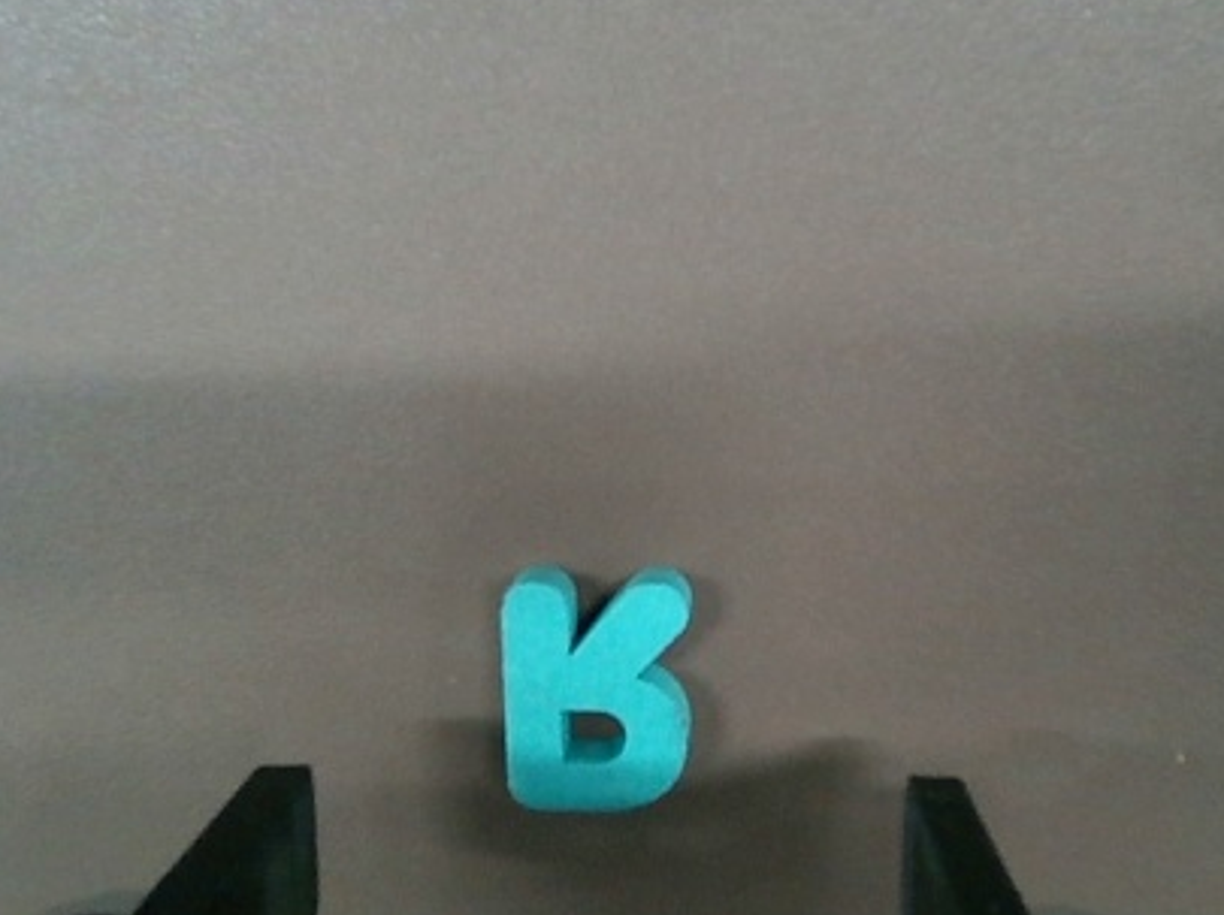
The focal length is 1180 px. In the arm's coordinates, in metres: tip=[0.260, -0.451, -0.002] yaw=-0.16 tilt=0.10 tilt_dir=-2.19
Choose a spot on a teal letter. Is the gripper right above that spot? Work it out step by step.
Teal letter: pixel (563, 677)
Spot straight below the gripper: (615, 818)
Error right in the picture ~ -0.005 m
Error up in the picture ~ 0.026 m
Picture right, in the arm's axes = (cos(yaw), sin(yaw)) = (cos(-0.16), sin(-0.16)) = (0.987, -0.159)
Picture up, in the arm's axes = (-sin(yaw), cos(yaw)) = (0.159, 0.987)
Move = error right * picture right + error up * picture up = -0.005 * (0.987, -0.159) + 0.026 * (0.159, 0.987) = (-0.001, 0.026) m
Target = tip + move = (0.260, -0.451) + (-0.001, 0.026) = (0.259, -0.425) m
Distance to move = sqrt((-0.001)**2 + 0.026**2) = 0.026 m
Lined up (within 0.02 m)? 0.026 >= 0.02, so no
